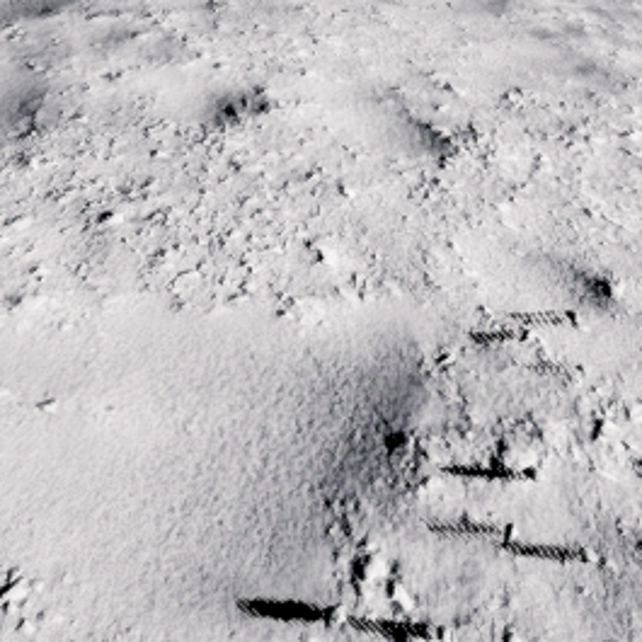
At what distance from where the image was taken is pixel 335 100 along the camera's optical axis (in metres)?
4.46

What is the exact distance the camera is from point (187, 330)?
8.56 ft

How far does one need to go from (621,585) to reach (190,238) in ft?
6.01

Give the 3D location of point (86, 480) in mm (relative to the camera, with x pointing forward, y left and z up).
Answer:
(2066, 624, -410)

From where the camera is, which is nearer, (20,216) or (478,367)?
(478,367)

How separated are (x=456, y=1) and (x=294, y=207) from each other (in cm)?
441

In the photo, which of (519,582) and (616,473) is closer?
(519,582)

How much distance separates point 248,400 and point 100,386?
0.45 metres

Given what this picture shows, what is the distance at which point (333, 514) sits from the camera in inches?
84.8

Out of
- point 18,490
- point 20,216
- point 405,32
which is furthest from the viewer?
point 405,32

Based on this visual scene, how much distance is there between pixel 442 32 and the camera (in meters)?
5.94

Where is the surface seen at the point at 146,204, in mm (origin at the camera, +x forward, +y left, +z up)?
(3179, 740, 499)

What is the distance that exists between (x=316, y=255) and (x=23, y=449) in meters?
1.43

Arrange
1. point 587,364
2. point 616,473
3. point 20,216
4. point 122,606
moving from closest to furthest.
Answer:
point 122,606 → point 616,473 → point 587,364 → point 20,216

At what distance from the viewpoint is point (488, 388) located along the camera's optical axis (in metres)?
2.68

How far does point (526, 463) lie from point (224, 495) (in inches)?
36.3

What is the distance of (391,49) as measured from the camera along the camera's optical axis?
5.40 metres

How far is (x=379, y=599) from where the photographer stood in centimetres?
199

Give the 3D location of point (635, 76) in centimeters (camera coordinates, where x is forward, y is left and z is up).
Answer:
(586, -234, 186)

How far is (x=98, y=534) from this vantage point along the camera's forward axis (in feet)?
6.42

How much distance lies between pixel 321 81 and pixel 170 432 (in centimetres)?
305

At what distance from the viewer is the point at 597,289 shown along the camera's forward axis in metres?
3.31

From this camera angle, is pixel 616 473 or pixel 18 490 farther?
pixel 616 473
